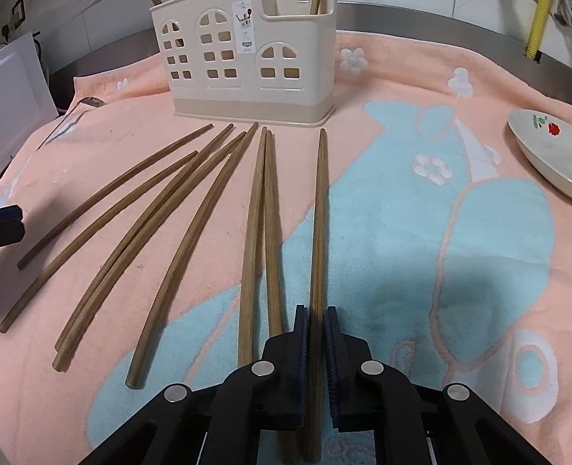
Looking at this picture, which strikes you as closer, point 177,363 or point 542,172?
point 177,363

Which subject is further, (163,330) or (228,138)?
(228,138)

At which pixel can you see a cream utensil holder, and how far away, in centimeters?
(249, 58), 21.6 centimeters

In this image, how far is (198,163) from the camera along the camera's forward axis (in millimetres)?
224

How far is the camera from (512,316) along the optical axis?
0.109m

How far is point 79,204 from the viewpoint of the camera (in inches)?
8.34

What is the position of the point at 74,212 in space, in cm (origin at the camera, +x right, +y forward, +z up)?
(-19.4, 20.2, 2.0)

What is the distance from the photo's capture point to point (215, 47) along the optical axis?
21.7cm

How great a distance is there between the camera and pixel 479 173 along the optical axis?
0.638 ft

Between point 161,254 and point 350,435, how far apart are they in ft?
0.473

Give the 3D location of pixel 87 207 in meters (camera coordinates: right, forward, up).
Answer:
(-0.179, 0.206, 0.024)

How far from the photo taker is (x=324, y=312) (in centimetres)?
12.4

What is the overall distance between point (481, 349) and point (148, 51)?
56.2 centimetres

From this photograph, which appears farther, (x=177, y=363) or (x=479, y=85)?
(x=479, y=85)

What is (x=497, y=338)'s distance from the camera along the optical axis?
104 millimetres

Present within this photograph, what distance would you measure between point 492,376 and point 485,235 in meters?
0.095

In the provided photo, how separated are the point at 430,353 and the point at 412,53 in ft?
1.128

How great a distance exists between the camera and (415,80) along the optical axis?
30.0 cm
